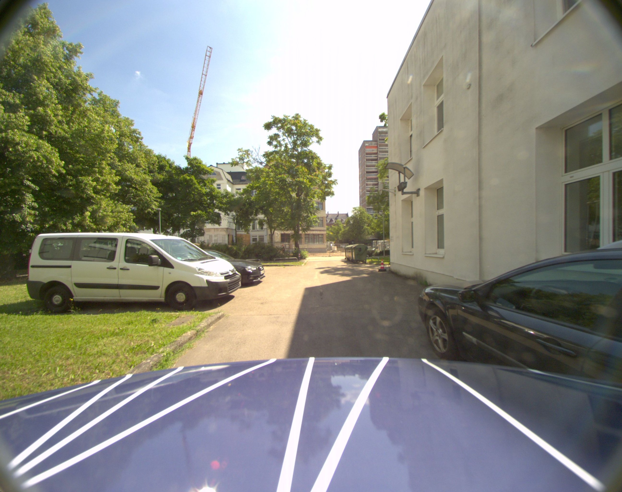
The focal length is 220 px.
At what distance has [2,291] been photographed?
26.9 ft

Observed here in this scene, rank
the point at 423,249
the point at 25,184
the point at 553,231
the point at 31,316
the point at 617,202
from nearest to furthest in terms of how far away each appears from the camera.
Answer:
the point at 617,202 < the point at 553,231 < the point at 31,316 < the point at 423,249 < the point at 25,184

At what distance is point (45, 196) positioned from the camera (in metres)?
9.90

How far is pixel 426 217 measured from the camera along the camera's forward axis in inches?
289

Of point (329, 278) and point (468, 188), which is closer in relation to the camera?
point (468, 188)

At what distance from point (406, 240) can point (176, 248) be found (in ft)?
27.6

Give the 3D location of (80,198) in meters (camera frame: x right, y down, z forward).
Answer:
(-10.56, -2.27, 9.95)

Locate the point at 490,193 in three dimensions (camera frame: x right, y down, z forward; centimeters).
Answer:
(372, -113, 455)

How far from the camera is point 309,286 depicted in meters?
8.29

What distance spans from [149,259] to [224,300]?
2.62 m

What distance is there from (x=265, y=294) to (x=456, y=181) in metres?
6.37

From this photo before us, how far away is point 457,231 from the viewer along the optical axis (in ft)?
18.1

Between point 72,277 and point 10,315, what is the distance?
151cm

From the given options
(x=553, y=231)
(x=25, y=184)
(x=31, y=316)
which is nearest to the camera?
(x=553, y=231)

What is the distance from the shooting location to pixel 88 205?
36.2ft

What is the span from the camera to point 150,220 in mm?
20382

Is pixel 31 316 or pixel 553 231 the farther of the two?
pixel 31 316

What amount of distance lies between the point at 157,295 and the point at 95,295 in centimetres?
142

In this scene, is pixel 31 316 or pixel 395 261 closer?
pixel 31 316

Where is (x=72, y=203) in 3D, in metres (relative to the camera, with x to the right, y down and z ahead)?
(-10.97, -2.04, 10.01)

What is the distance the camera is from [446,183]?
6105mm

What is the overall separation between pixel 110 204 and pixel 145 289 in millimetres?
11888

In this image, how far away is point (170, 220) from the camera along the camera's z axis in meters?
20.5
